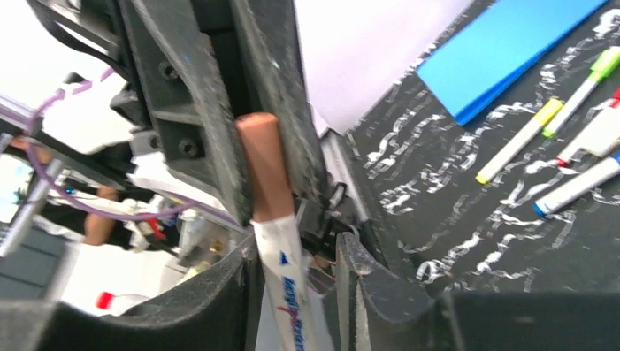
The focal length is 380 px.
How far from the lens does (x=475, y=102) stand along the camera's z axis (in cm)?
51.7

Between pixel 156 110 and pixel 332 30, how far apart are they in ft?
1.975

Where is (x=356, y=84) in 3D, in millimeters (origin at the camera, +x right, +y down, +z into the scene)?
(93, -179, 762)

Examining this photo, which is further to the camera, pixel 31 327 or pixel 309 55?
pixel 309 55

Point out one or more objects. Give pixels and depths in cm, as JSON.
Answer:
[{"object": "orange-brown cap", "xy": [260, 164], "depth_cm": 10.4}]

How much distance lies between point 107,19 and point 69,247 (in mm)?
2594

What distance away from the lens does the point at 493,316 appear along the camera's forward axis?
3.2 centimetres

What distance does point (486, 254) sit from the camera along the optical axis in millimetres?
410

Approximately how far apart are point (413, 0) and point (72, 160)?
59.2cm

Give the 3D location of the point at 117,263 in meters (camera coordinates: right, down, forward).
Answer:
(-0.944, 0.434, 1.873)

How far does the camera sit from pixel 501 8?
0.574m

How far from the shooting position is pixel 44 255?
221.6 cm

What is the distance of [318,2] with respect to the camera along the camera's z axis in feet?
2.182

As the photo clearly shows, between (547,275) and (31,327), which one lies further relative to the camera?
(547,275)

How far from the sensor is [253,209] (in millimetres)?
100

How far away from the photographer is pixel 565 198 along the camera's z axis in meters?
0.364

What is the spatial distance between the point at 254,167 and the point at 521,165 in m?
0.417

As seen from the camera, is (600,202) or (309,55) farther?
(309,55)
